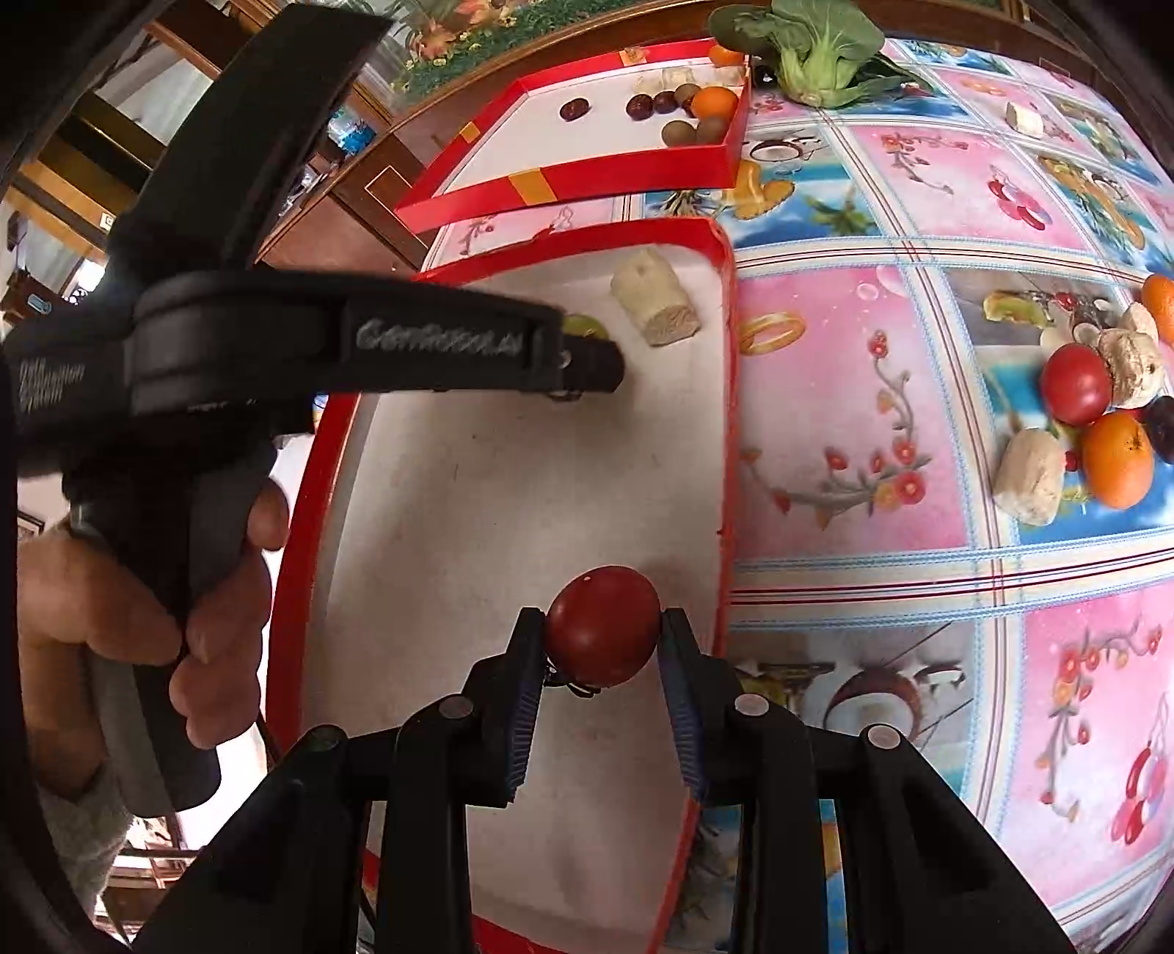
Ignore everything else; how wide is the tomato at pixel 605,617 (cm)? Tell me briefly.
2.9 centimeters wide.
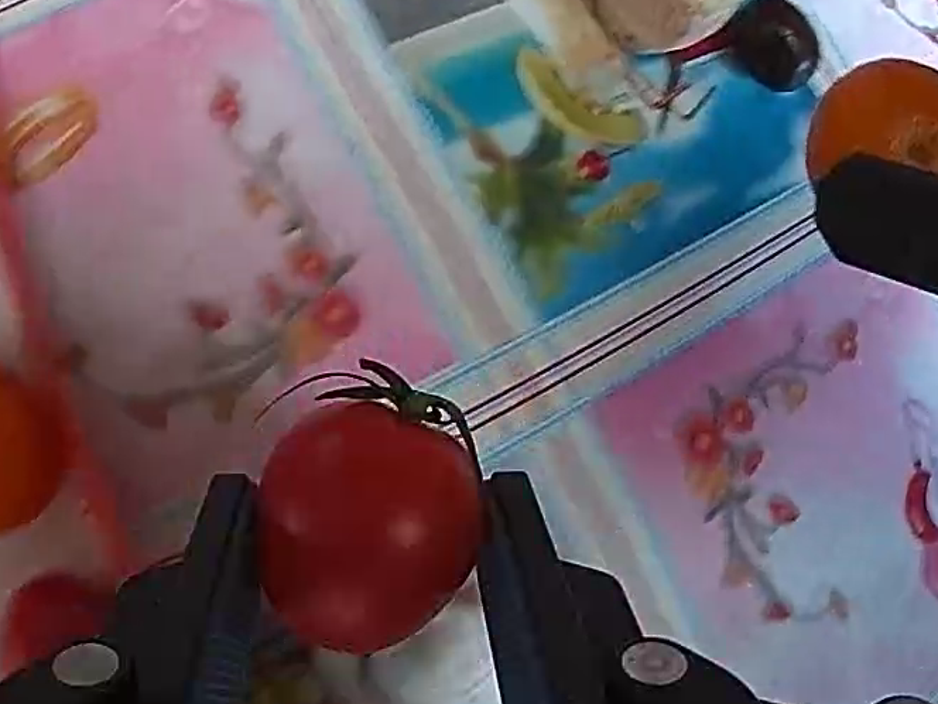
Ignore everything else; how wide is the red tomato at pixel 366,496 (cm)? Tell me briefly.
2.9 centimeters wide.
